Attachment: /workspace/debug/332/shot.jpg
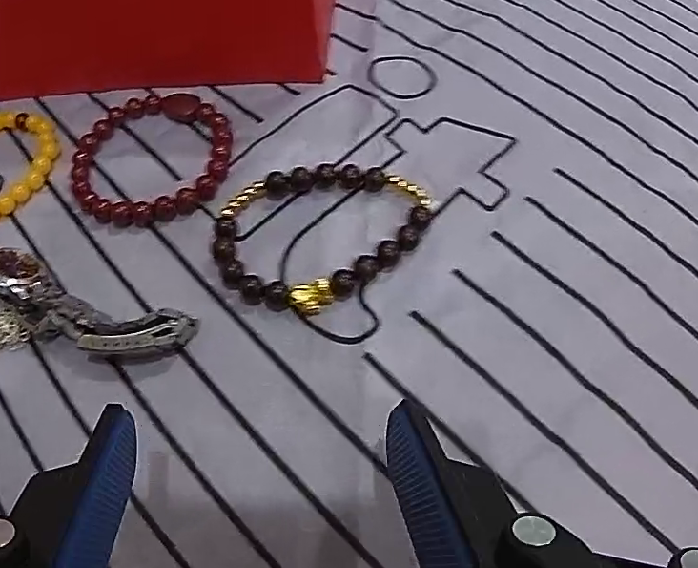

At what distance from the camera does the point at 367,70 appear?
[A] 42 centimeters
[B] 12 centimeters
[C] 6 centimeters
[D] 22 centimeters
D
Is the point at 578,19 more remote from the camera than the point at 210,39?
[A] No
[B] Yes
B
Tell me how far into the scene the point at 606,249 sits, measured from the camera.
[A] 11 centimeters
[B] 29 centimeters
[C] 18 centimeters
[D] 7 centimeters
C
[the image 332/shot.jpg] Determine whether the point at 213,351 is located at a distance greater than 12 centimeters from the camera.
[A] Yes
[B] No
A
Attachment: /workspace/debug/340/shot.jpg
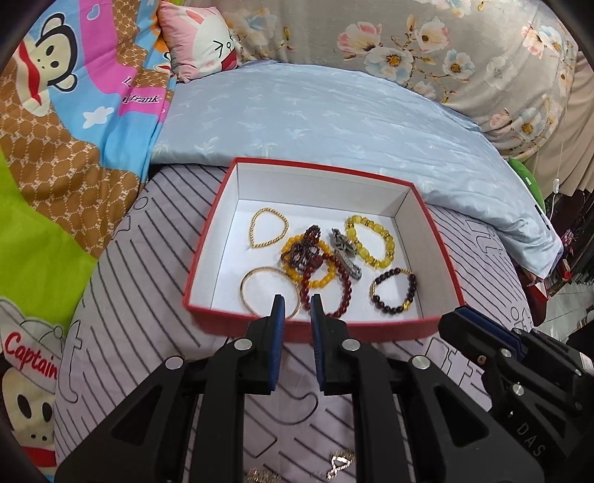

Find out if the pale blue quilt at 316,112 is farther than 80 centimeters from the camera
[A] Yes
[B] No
B
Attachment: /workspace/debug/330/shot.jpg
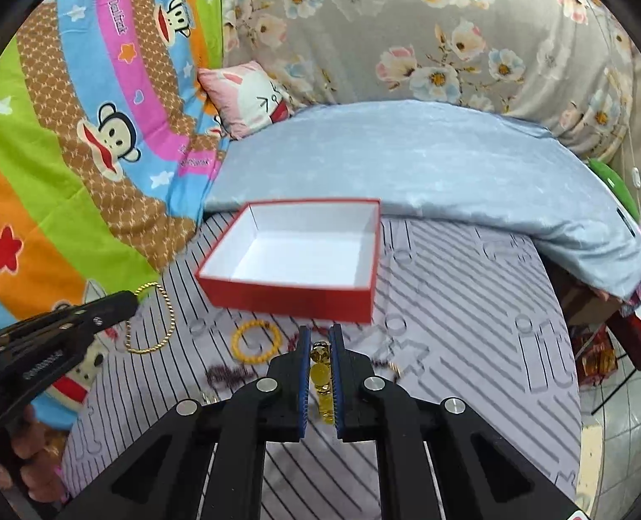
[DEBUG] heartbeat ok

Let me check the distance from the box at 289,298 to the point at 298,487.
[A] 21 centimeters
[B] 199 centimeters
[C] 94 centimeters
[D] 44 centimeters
A
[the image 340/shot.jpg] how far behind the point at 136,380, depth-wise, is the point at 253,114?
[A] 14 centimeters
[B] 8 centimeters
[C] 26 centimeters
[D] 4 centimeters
C
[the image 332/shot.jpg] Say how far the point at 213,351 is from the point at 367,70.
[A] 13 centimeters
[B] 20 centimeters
A
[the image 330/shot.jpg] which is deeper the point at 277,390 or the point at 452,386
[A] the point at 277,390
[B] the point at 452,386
B
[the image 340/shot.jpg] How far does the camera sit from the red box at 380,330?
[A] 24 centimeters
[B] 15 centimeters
B
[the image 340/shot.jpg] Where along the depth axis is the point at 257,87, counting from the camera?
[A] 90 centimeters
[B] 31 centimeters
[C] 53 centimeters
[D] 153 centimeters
C
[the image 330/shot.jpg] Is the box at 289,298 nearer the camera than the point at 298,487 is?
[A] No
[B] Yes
A
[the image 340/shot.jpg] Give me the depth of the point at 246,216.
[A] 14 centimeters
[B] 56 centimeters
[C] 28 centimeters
C
